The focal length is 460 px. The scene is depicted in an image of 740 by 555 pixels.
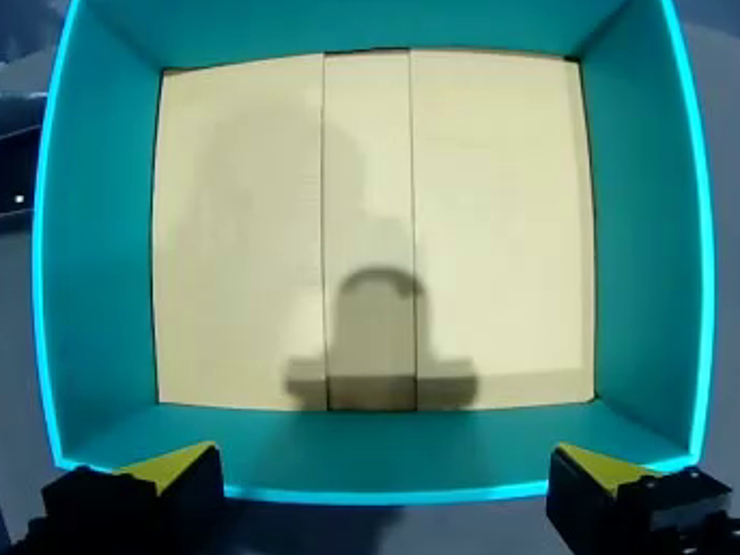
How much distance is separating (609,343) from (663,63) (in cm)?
20.2

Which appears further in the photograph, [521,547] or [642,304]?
[521,547]

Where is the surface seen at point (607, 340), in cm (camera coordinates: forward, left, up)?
(30.5, -17.6, -4.7)

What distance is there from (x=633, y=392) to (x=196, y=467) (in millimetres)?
280

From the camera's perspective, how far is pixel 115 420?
0.897ft

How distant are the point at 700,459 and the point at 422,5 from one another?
1.496 ft

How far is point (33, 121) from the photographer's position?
1.142ft

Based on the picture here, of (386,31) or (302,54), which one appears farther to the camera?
(302,54)

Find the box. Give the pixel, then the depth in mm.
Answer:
(368, 459), 239 mm

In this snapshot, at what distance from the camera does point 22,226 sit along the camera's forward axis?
0.353 metres

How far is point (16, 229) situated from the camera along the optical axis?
35.3 cm

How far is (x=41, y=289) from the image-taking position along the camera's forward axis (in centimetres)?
21.0

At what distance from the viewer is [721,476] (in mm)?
321

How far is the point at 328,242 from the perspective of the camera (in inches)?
13.15

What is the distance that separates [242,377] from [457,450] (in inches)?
6.89

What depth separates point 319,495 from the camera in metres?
0.199

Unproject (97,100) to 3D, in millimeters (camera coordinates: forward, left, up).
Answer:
(253, 186, 120)
